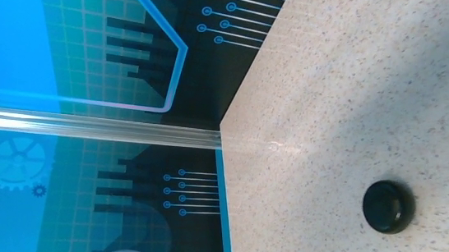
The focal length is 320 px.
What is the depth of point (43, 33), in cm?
59.8
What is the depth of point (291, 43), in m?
0.517
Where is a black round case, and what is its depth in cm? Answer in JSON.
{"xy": [388, 204], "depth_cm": 28.2}
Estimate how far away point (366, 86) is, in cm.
34.5
